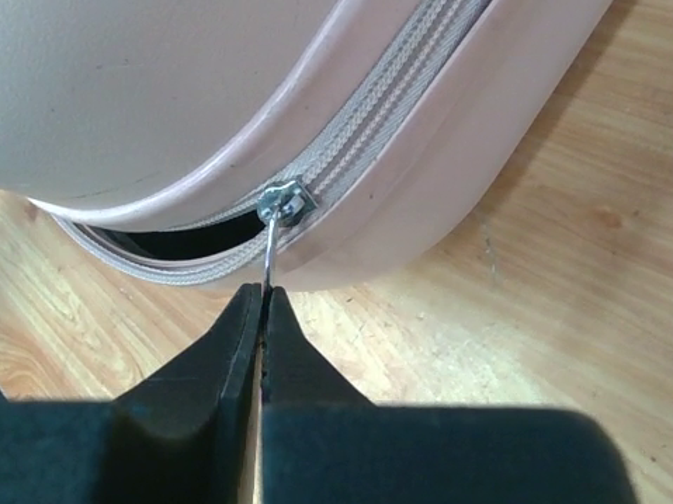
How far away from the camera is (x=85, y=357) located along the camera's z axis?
14.11 inches

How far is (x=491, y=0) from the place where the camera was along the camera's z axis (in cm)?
14.8

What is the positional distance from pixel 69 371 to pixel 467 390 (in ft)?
0.83

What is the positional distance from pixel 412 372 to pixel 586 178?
0.10 meters

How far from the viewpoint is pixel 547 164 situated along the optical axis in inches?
9.04

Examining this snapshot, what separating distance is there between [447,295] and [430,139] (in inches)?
3.68

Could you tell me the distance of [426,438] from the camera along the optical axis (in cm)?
3.3

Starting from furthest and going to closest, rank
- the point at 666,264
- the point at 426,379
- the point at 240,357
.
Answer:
1. the point at 426,379
2. the point at 666,264
3. the point at 240,357

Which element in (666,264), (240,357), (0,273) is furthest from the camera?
(0,273)

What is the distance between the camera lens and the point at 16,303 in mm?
410

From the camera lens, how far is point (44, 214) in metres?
0.41

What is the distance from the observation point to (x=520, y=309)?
227 mm

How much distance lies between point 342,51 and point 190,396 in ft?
0.28

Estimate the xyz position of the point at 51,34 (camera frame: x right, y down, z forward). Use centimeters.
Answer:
(-5.4, -4.2, 10.9)

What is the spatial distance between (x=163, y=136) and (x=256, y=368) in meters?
0.07

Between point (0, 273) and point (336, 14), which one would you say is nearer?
point (336, 14)

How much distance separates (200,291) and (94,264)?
0.10 metres

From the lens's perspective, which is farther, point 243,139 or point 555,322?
point 555,322

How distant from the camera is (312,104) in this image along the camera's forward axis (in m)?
0.14

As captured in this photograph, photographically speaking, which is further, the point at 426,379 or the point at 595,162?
the point at 426,379

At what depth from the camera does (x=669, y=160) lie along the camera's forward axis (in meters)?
0.21

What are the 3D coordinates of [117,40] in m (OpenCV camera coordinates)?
(-0.043, -0.041, 0.113)

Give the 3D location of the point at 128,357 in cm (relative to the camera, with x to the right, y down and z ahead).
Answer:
(-11.9, 6.0, 33.8)
